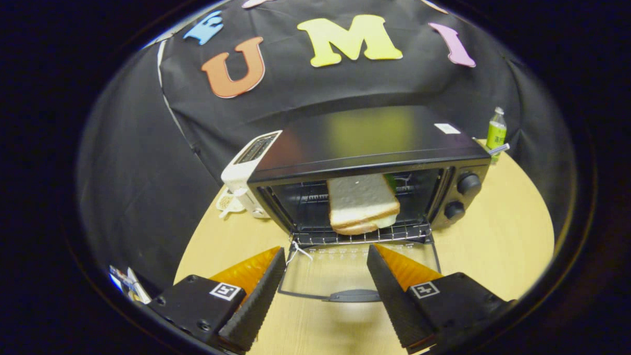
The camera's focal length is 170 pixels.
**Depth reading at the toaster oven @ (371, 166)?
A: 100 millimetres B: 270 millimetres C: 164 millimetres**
C: 164 millimetres

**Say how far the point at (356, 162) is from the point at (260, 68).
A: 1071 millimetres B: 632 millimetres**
B: 632 millimetres

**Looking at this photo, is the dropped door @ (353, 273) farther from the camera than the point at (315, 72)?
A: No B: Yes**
A: No

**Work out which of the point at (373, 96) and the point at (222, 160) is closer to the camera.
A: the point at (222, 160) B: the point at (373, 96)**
B: the point at (373, 96)

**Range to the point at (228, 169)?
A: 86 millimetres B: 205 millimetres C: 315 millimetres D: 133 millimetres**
C: 315 millimetres

